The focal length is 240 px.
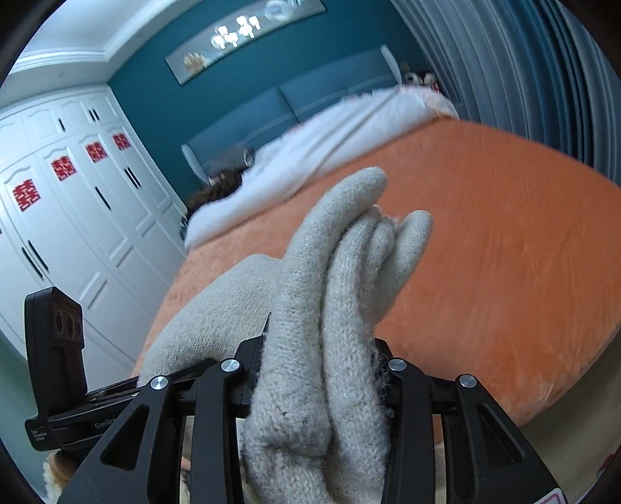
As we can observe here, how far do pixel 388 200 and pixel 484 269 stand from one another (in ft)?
1.318

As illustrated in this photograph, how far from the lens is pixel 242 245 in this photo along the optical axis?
930 millimetres

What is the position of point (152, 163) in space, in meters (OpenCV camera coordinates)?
(-1.540, -0.947, 1.827)

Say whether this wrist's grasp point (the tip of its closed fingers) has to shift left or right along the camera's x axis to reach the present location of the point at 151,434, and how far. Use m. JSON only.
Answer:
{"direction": "left", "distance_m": 0.045}

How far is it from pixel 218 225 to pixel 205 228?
91 mm

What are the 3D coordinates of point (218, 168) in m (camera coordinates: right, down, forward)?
(-0.665, -0.662, 1.546)

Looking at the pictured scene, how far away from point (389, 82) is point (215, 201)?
5.156 feet

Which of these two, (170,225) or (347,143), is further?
(170,225)

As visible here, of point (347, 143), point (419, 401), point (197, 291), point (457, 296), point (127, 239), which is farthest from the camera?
point (127, 239)

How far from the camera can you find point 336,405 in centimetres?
6.7

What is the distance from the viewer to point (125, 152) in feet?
4.971

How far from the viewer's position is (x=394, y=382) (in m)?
0.074

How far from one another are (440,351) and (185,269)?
1.104 metres

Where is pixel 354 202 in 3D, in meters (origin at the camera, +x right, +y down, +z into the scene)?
(0.018, -0.026, 0.102)

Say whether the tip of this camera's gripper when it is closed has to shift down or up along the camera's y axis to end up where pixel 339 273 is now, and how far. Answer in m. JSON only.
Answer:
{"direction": "up", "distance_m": 0.032}

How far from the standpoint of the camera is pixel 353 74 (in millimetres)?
1434

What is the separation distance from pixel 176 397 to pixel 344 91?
199.5cm

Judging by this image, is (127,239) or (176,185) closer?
(127,239)

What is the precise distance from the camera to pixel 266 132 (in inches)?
65.92

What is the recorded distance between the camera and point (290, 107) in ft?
5.226

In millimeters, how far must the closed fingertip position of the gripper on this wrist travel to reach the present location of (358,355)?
57

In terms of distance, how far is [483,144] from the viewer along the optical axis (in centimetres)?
67.0

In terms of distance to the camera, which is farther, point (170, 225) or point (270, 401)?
point (170, 225)

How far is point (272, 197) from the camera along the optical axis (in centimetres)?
107.4

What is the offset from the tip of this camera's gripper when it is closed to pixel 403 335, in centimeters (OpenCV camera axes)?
(13.1, 7.1, 19.2)

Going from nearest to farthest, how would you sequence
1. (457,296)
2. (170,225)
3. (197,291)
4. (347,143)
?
1. (457,296)
2. (197,291)
3. (347,143)
4. (170,225)

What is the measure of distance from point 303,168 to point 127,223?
4.646ft
